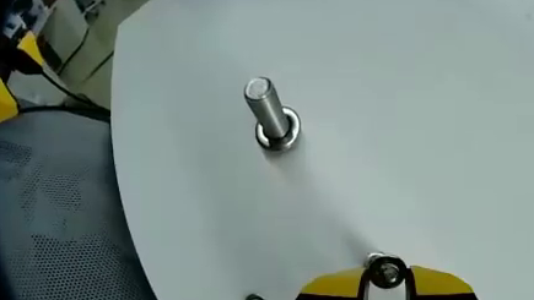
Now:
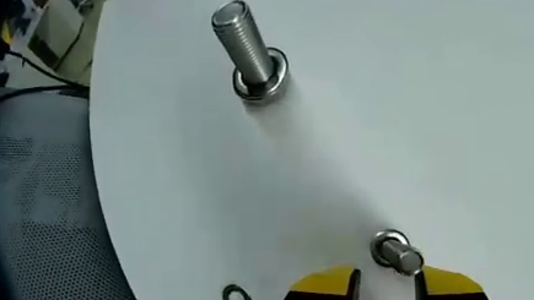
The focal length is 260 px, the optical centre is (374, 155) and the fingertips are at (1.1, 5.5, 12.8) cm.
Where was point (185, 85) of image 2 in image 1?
[209, 127]
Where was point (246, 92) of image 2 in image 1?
[267, 144]
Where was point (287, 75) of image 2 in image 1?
[300, 131]
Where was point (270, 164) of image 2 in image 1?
[286, 202]
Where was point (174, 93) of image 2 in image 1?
[198, 133]
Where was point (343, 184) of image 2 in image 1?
[345, 219]
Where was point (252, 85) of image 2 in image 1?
[272, 138]
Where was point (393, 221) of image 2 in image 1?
[387, 247]
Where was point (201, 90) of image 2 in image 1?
[221, 131]
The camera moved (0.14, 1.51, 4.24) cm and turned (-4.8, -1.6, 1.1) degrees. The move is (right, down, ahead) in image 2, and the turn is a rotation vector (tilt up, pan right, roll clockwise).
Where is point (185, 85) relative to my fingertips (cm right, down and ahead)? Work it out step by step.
Same point in image 1: (209, 127)
Lens distortion: too large to triangulate
Depth by eye ≈ 15.2 cm
Right of the camera ≈ -14.1 cm
Down from the camera ≈ -5.3 cm
Offset = (right, down, depth) − fingertips = (-14.1, -5.3, 15.2) − (1.1, 5.5, 12.8) = (-15.2, -10.8, 2.4) cm
Would closing now pinch that exact spot? no
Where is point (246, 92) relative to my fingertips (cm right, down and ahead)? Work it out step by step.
Same point in image 1: (267, 144)
Lens distortion: too large to triangulate
Depth by eye ≈ 13.7 cm
Right of the camera ≈ -7.6 cm
Down from the camera ≈ -3.7 cm
Offset = (right, down, depth) − fingertips = (-7.6, -3.7, 13.7) − (1.1, 5.5, 12.8) = (-8.7, -9.2, 0.9) cm
Would closing now pinch that exact spot? no
